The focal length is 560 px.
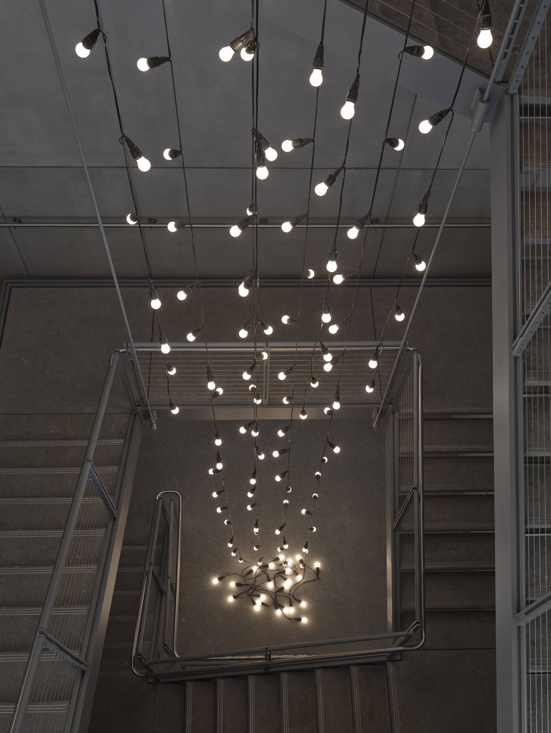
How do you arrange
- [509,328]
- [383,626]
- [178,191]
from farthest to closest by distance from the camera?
[383,626] → [178,191] → [509,328]

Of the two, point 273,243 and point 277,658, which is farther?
point 273,243

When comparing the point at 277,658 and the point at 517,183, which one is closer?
the point at 517,183

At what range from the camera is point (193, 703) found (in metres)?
4.97

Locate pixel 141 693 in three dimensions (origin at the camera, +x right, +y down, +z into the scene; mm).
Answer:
(-1267, 3094, 5316)

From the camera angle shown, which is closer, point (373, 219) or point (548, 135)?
point (548, 135)

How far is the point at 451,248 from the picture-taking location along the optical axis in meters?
7.16

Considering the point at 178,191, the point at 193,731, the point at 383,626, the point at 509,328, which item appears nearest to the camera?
the point at 509,328

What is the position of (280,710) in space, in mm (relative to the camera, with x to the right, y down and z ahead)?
(42, 2878, 4703)

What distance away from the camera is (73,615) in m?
4.14

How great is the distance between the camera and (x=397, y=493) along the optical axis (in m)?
5.61

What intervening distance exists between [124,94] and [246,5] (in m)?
1.51

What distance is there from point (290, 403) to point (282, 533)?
10.8ft

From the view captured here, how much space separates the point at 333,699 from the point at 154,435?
488cm

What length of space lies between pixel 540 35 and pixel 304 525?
273 inches

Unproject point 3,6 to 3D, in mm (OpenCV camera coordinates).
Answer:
(-2422, -3200, 4996)

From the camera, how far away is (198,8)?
502cm

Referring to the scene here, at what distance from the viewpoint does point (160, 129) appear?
5.77 meters

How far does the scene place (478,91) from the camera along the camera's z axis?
11.6 ft

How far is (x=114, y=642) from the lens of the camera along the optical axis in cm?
681

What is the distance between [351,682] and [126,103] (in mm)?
5707

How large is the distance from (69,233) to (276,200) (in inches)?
99.8

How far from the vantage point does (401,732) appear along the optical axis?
14.3ft
